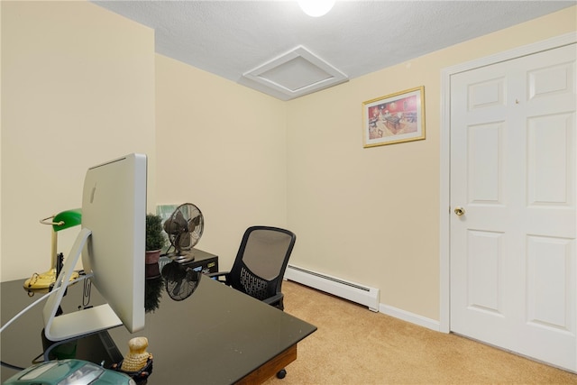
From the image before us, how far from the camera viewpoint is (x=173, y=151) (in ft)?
7.54

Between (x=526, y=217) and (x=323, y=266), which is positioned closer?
(x=526, y=217)

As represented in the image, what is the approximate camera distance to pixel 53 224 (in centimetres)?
114

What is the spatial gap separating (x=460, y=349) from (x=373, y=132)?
1979 mm

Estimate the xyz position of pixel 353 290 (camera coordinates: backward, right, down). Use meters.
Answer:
(-2.60, 0.69, 1.03)

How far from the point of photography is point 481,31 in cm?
189

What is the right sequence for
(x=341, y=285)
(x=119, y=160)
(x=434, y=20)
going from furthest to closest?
(x=341, y=285) > (x=434, y=20) > (x=119, y=160)

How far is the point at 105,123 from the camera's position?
1.70m

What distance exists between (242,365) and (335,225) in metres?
2.34

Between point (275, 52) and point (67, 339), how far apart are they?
2275 millimetres

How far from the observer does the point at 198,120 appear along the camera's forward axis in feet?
8.11

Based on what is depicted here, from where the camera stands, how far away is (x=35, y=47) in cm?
145

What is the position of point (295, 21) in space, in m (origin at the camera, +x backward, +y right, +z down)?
(-1.76, 0.05, -1.22)

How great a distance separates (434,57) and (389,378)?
2.53 metres

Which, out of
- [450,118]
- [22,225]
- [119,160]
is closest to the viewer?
[119,160]

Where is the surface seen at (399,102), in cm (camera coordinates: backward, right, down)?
(-235, 106, -86)

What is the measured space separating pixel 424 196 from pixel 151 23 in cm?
261

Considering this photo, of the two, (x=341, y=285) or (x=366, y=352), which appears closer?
(x=366, y=352)

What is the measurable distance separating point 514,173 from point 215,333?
2.25m

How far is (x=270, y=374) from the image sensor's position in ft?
2.29

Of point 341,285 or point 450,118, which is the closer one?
point 450,118

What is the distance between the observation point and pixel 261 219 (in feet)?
10.1

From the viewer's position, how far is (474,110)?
6.52ft
